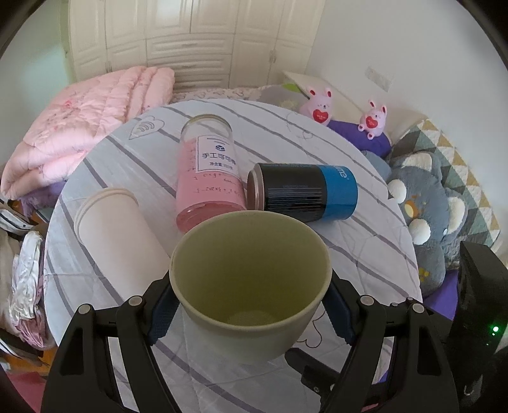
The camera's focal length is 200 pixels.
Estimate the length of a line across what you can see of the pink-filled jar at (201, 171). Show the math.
True span ~ 5.7 cm
Endpoints: (178, 176), (237, 164)
Apparent span = sqrt((237 - 178)**2 + (176 - 164)**2) = 60 px
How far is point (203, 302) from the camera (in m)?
0.113
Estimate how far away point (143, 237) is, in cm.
13.5
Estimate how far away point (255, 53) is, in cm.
138.8
